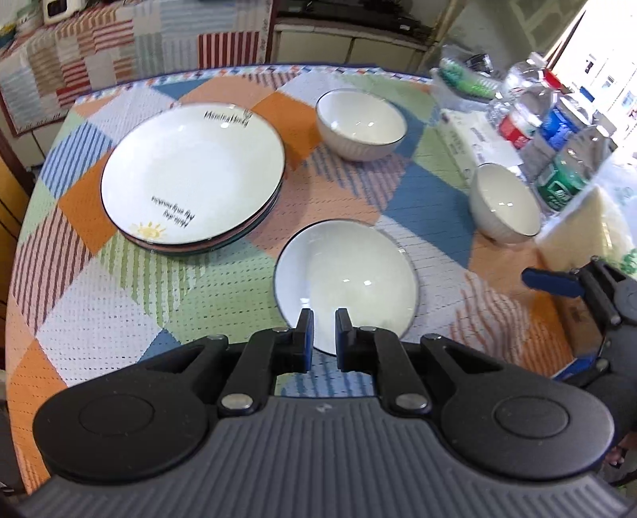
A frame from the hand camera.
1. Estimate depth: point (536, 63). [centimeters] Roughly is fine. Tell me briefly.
32 centimetres from the camera.
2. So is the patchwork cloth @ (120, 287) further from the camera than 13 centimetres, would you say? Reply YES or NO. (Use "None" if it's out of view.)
YES
